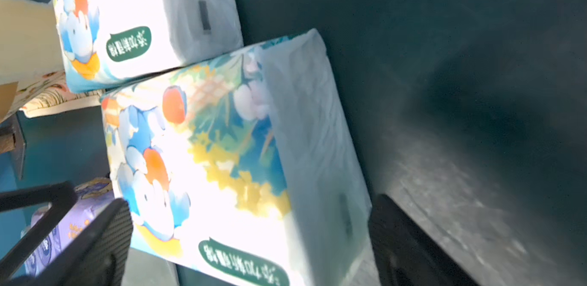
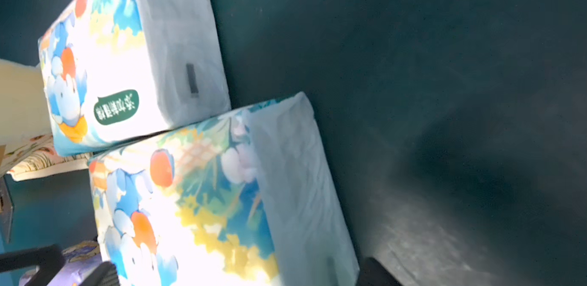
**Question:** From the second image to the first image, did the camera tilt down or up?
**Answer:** Down.

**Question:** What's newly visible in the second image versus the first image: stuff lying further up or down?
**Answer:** Up.

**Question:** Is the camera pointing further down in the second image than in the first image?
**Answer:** No.

